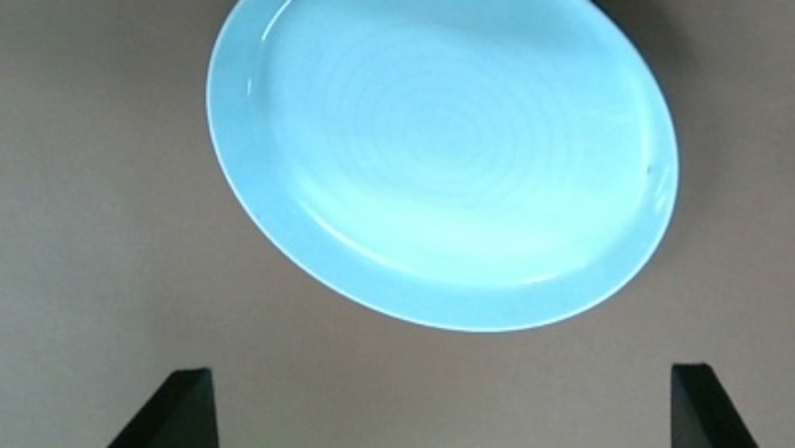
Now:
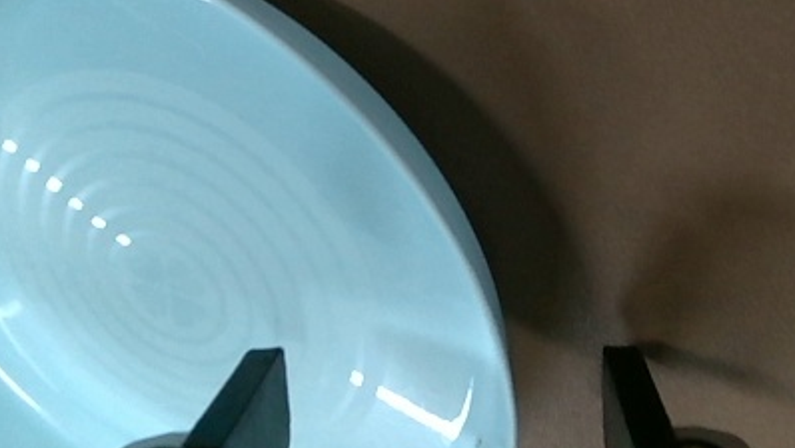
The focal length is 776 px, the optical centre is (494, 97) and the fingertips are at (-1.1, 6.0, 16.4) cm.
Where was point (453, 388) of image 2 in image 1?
[631, 137]
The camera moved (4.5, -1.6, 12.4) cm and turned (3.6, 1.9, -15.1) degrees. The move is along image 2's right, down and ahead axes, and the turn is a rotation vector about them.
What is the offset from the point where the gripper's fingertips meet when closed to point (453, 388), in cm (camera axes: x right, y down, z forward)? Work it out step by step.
Same point in image 1: (631, 137)
Lens distortion: small
Corrected for the turn = (631, 137) rotated by (-3.6, -1.9, 15.1) degrees = (584, 216)
Parallax in y = 216 - 388 = -172 px
Pixels from centre = 216 - 97 = 119 px
Depth = (focal length × move down - pixels from centre × move ahead) / parallax = (776 × (-1.6) - 119 × 12.4) / (-172) = (-1241.6 - 1475.6) / (-172) = -2717.2 / (-172) = 15.8 cm
Right of the camera = (x - centre x) × depth / focal length = (453 - 494) × 15.8 / 776 = -0.8 cm
Down from the camera = (y - centre y) × depth / focal length = (388 - 97) × 15.8 / 776 = 5.9 cm
Offset = (right, down, depth) - fingertips = (-0.8, 5.9, 15.8) - (-1.1, 6.0, 16.4) = (0.3, -0.1, -0.6) cm
Between the fingers? yes
